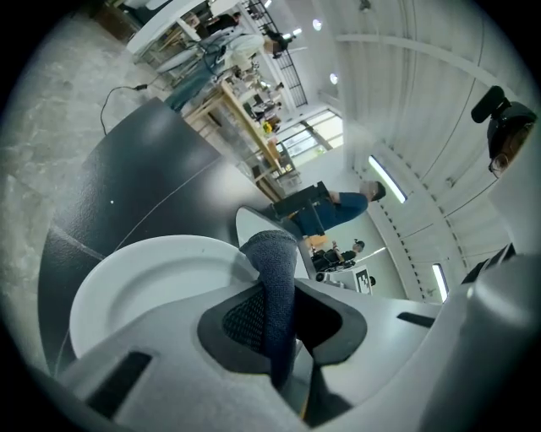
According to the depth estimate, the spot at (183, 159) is 14 centimetres from the camera.
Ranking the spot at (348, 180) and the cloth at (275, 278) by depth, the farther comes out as the spot at (348, 180).
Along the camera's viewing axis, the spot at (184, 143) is 15 centimetres out.
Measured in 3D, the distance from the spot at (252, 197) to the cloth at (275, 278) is 25 centimetres.
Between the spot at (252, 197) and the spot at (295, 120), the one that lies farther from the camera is the spot at (295, 120).
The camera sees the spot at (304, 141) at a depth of 566 centimetres.
